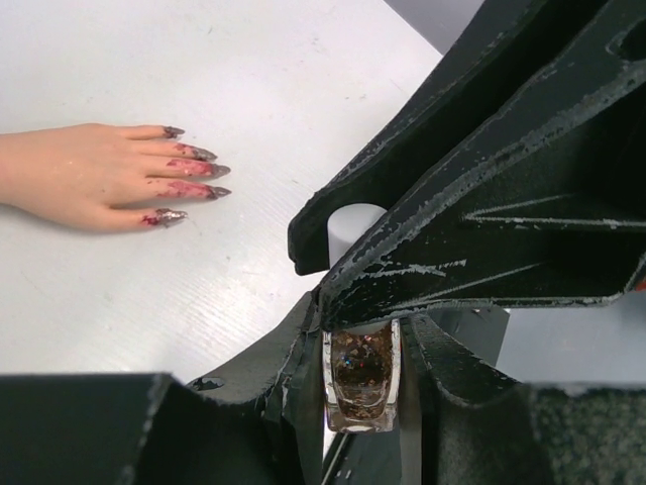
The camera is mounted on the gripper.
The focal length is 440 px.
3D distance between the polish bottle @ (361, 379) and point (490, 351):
44 centimeters
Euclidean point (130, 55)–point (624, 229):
48 centimeters
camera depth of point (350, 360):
12 centimeters
